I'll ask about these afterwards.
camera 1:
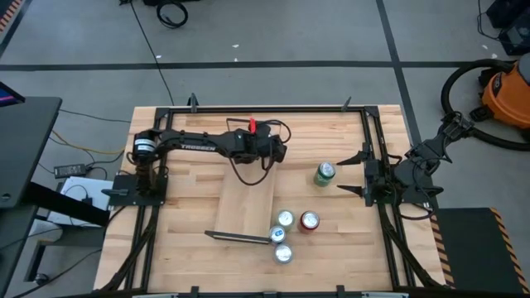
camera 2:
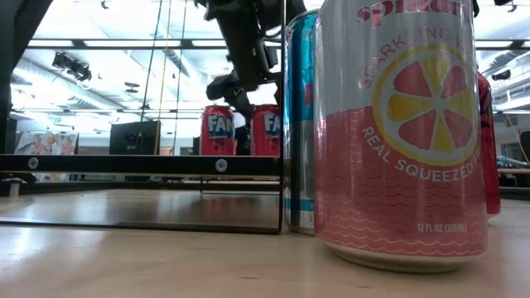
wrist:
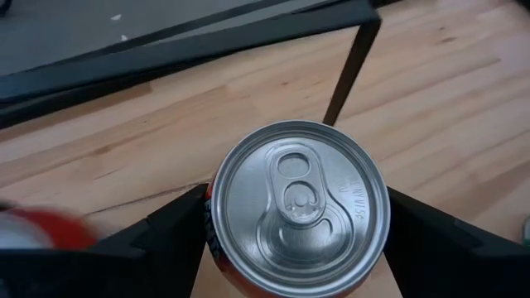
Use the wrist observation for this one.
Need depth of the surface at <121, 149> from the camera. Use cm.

around 27 cm

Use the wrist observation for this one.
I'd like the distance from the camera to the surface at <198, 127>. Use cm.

around 28 cm

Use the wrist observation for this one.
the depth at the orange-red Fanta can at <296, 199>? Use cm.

around 8 cm

